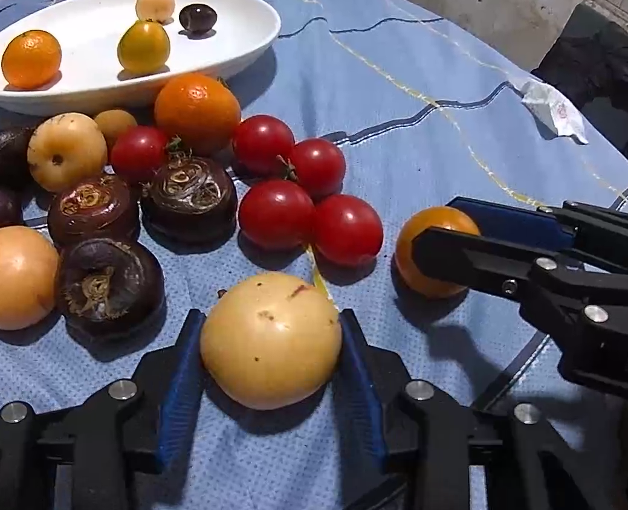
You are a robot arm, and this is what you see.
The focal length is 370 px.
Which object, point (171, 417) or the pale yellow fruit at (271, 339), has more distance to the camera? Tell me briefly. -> The pale yellow fruit at (271, 339) is the farther one.
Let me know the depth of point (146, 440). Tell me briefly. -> 6.4 cm.
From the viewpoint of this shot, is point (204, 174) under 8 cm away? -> no
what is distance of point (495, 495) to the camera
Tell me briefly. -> About 6.2 cm from the camera.
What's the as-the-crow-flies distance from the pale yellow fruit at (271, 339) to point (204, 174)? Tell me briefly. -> The distance is about 8.3 cm.
